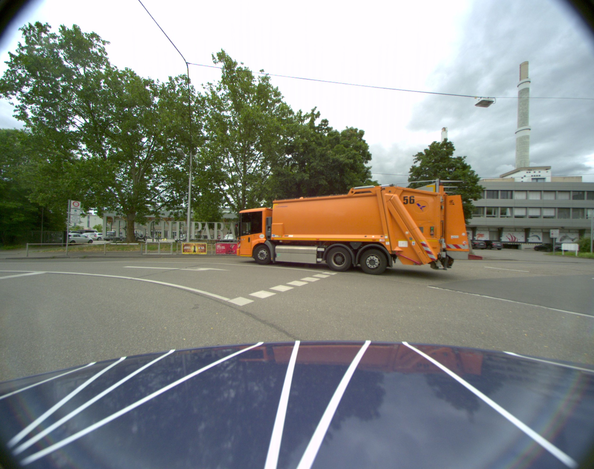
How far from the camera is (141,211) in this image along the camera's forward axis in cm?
2458

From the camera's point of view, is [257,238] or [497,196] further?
[497,196]

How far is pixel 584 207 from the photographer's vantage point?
38279 millimetres

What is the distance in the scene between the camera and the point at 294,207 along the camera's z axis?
375 inches

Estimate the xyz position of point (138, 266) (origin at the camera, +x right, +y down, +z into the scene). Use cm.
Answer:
(-788, 148, 1029)

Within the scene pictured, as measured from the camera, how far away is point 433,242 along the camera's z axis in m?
6.83

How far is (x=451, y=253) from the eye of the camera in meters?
6.70

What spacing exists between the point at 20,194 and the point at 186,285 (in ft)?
102

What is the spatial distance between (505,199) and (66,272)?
188ft

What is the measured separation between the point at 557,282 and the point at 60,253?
31304mm

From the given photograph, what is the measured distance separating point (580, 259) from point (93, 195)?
47.9 metres

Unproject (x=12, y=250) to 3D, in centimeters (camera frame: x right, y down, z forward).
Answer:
(-2913, 139, 2124)

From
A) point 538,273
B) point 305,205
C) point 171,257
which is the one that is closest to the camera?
point 305,205

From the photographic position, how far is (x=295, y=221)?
9466 millimetres

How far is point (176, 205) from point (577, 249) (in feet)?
161

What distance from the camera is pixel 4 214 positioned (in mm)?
22660

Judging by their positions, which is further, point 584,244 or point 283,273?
point 584,244

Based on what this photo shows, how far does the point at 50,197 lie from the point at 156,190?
275 inches

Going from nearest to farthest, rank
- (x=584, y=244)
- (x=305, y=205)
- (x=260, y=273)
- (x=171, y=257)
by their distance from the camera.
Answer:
(x=260, y=273), (x=305, y=205), (x=171, y=257), (x=584, y=244)

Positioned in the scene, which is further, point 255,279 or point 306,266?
point 306,266

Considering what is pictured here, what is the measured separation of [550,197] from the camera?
38.7 m

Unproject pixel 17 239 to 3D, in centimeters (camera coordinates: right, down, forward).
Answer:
(-3446, 33, 2561)

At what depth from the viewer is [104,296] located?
542cm
